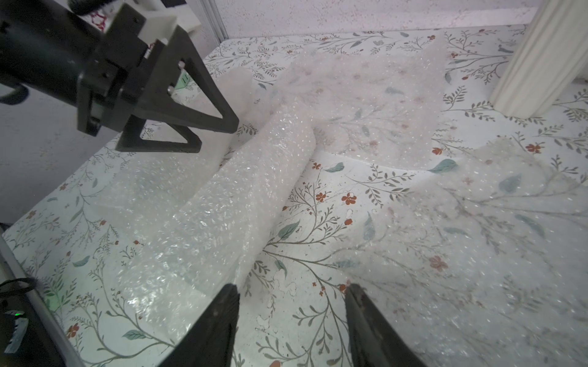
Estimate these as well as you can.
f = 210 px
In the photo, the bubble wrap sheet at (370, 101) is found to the right of the gripper.
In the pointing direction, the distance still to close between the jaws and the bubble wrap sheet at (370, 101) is 311 millimeters.
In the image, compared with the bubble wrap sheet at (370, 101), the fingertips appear lower.
